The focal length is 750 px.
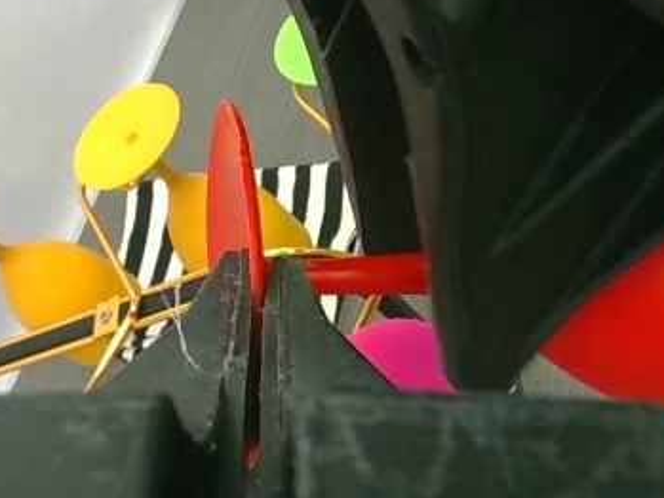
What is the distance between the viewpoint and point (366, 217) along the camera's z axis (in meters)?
0.179

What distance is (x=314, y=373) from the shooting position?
8.8cm

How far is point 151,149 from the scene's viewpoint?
410 millimetres

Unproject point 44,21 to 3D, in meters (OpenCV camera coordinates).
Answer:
(-0.333, -0.263, 0.820)

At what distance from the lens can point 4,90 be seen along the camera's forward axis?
0.785 meters

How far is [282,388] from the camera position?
0.271 ft

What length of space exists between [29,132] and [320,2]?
0.753 meters

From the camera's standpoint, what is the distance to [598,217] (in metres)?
0.139

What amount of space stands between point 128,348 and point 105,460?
35.3cm

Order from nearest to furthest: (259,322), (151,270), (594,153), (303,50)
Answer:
(259,322)
(594,153)
(303,50)
(151,270)

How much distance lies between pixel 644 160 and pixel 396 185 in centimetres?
5.9

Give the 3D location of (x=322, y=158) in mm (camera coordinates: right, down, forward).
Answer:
(-10, -89, 732)

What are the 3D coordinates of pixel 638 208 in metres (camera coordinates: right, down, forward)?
(0.055, -0.008, 0.139)

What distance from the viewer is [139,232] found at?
0.785 m

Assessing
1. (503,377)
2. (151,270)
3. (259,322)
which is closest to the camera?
(259,322)

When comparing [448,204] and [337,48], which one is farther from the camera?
[337,48]

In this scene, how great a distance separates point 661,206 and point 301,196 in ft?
1.923

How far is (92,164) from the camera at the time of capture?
0.422 m

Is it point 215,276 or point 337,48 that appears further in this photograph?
point 337,48

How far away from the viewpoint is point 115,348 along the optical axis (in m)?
0.356

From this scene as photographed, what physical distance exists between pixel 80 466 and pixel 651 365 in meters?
0.149

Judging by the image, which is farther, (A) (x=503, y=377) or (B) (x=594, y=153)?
(A) (x=503, y=377)

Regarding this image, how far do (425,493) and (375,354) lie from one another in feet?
0.796
